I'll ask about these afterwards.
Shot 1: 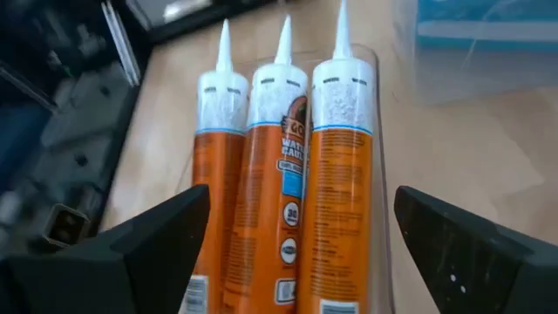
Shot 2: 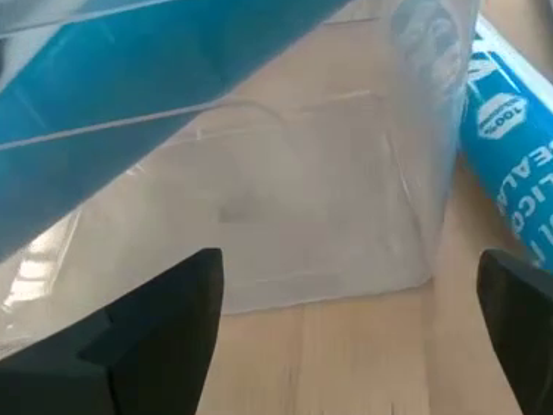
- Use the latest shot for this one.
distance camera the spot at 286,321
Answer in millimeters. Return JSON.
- {"value_mm": 197}
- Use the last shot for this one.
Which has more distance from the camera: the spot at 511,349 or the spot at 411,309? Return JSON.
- {"value": "spot at 411,309"}
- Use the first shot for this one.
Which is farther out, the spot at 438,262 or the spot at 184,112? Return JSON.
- {"value": "spot at 184,112"}
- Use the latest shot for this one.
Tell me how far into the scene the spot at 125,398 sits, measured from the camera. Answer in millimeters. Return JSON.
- {"value_mm": 64}
